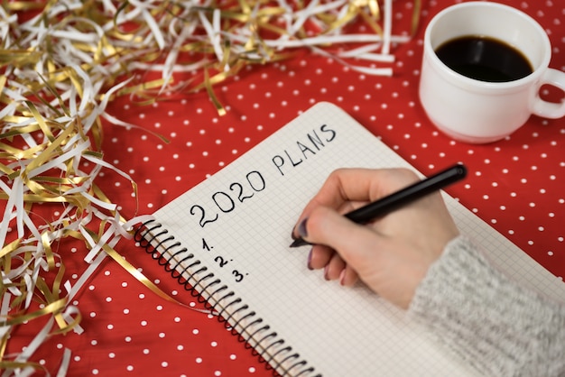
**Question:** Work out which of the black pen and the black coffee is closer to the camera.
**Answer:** the black pen

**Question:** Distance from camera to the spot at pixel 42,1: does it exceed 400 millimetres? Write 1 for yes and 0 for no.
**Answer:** 1

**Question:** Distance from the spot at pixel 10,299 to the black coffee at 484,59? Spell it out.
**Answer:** three hundred ninety-three millimetres

